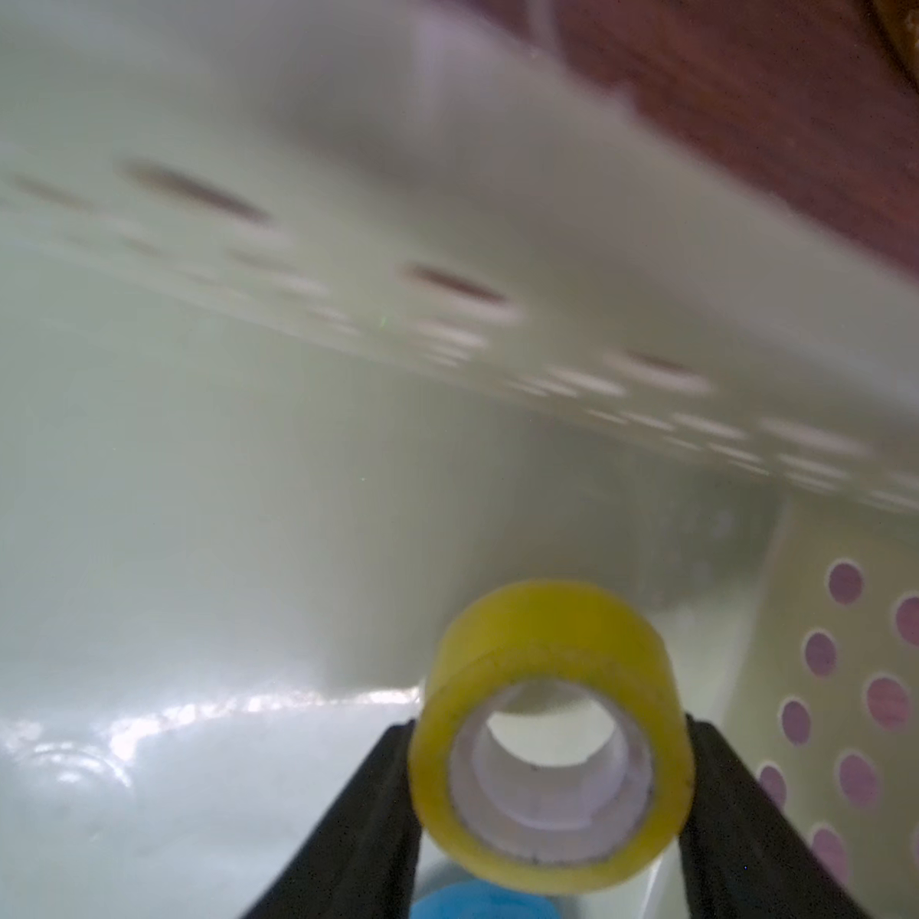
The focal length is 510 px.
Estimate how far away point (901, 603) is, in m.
0.100
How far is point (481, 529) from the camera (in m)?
0.115
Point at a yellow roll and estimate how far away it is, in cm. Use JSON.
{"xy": [542, 828], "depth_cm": 9.1}
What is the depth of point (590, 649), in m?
0.079
